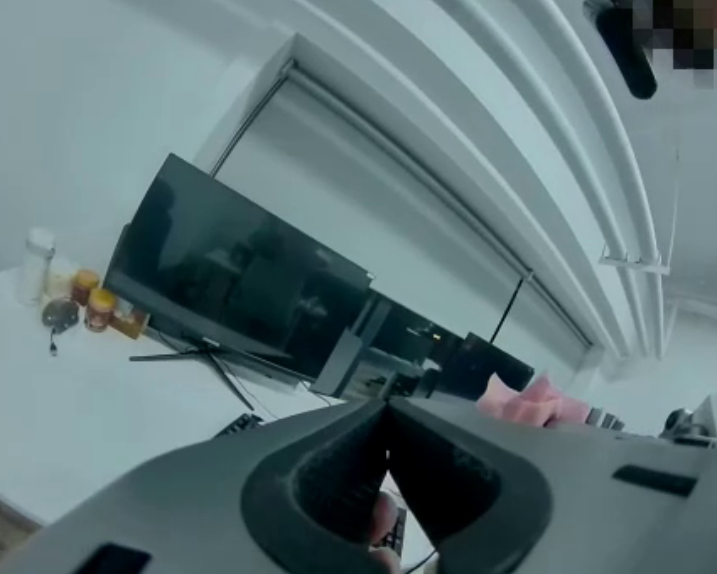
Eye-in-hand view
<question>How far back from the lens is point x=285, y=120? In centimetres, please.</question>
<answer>Around 88.5 cm.</answer>
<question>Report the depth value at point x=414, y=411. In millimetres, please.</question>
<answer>91 mm, roughly.</answer>
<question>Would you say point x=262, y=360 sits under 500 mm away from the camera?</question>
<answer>no</answer>
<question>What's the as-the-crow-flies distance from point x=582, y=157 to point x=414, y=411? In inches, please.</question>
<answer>Straight line: 47.6 in.</answer>
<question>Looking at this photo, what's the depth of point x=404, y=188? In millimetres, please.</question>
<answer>About 1108 mm from the camera.</answer>
